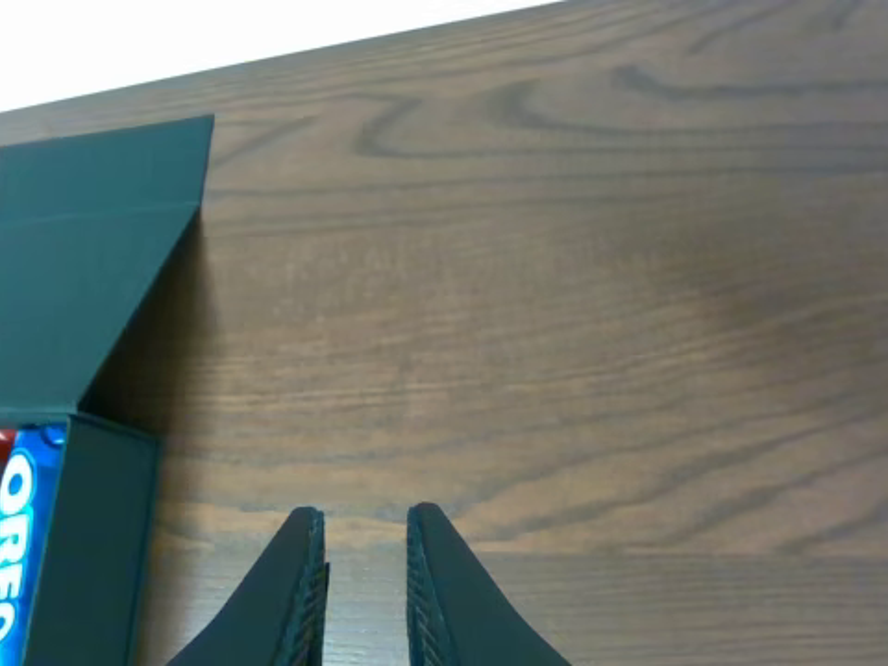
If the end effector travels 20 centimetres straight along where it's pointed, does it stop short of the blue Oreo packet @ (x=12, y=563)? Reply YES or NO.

NO

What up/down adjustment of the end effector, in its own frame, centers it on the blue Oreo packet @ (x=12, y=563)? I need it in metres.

Move the gripper 0.148 metres down.

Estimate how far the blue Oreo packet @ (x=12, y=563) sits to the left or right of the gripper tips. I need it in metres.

Estimate: 0.165 metres left.

